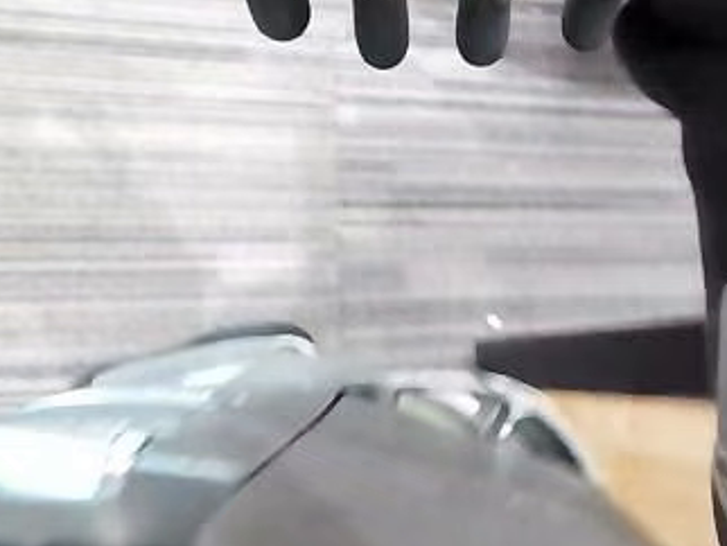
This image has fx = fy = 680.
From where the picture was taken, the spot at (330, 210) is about 82 cm away.
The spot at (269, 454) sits 20 cm from the camera.
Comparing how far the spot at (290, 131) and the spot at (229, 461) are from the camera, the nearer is the spot at (229, 461).
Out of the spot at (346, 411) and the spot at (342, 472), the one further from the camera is the spot at (346, 411).
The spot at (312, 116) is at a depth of 85 cm.
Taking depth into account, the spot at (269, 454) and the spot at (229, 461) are 1 cm apart.
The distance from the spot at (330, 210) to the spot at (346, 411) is 61 cm.
